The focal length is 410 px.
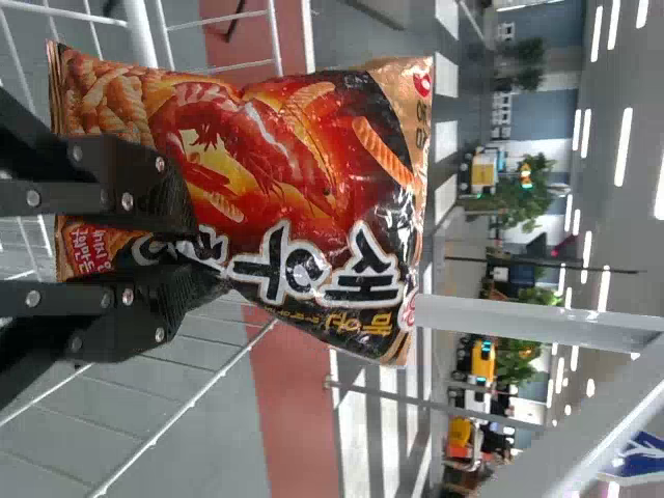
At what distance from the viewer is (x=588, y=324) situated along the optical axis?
20.8 centimetres

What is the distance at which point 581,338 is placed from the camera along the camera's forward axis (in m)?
0.211

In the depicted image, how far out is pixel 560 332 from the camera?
8.46 inches

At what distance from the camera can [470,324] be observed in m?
0.236

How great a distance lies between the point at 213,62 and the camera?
5.478ft

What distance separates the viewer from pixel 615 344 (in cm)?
20.4

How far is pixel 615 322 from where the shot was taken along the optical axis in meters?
0.204
